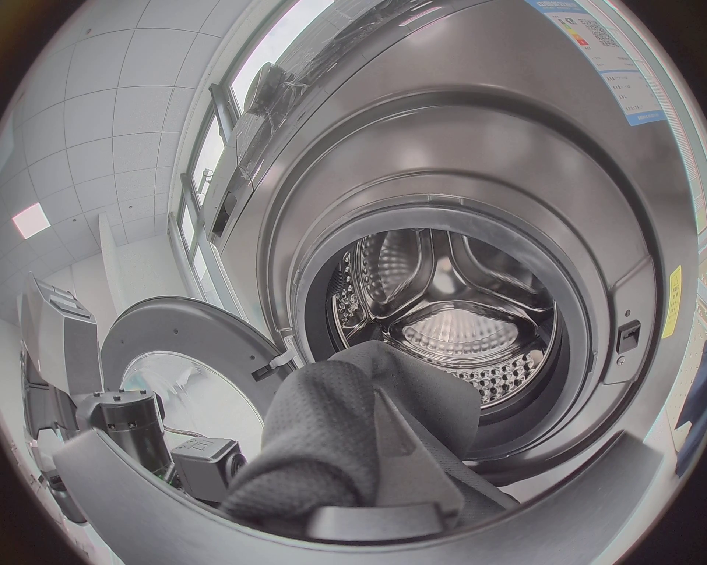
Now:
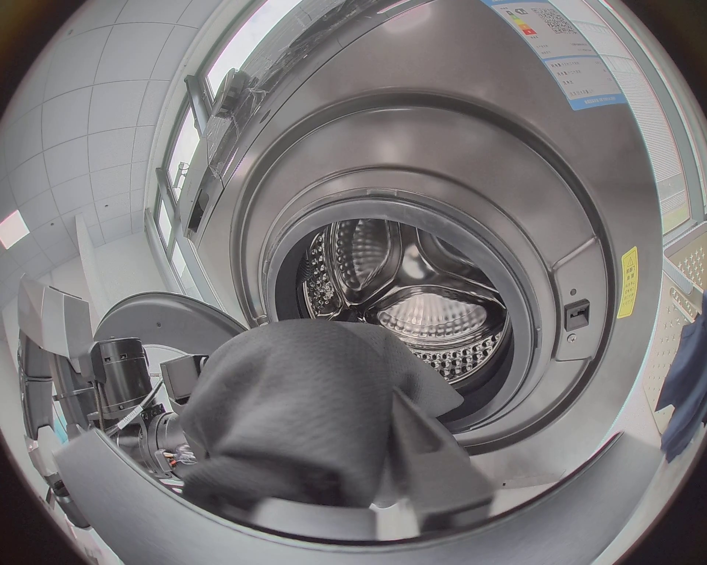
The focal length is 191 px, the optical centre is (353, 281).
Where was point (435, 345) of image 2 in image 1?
[463, 363]
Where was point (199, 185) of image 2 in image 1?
[226, 188]
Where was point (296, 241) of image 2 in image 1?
[336, 250]
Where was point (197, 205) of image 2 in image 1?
[222, 210]
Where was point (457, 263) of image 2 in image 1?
[489, 277]
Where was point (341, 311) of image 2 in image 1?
[365, 324]
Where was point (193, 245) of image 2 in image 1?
[216, 249]
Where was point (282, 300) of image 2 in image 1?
[311, 313]
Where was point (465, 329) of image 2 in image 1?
[493, 347]
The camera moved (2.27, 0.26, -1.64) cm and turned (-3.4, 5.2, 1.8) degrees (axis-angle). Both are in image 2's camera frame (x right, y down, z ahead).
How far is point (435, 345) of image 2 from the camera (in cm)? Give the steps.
In image 1: (463, 363)
Lens distortion: too large to triangulate
Estimated depth ~ 48.2 cm
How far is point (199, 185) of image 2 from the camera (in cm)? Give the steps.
In image 1: (226, 188)
Lens distortion: too large to triangulate
Estimated depth ~ 20.8 cm
